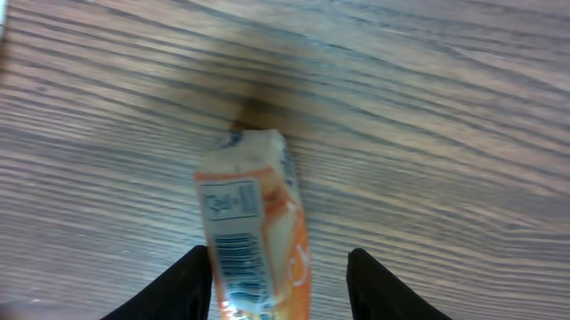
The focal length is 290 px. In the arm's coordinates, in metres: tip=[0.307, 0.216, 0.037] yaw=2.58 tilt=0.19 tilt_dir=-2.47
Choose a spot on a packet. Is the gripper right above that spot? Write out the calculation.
Packet: at (246, 181)
Spot straight below the gripper: (281, 264)
Offset right in the image ≈ -0.011 m
Offset up in the image ≈ 0.029 m
Image right, in the arm's axes = (cos(yaw), sin(yaw)) = (cos(2.58), sin(2.58)) = (-0.846, 0.533)
Image up, in the arm's axes = (-sin(yaw), cos(yaw)) = (-0.533, -0.846)
Move = offset right × image right + offset up × image up = -0.011 × (-0.846, 0.533) + 0.029 × (-0.533, -0.846) = (-0.006, -0.030) m
New position = tip + move = (0.307, 0.216) + (-0.006, -0.030) = (0.301, 0.186) m
Length of the move = √((-0.006)² + (-0.030)²) = 0.031 m
Lined up (within 0.02 m)? 0.031 ≥ 0.02, so no
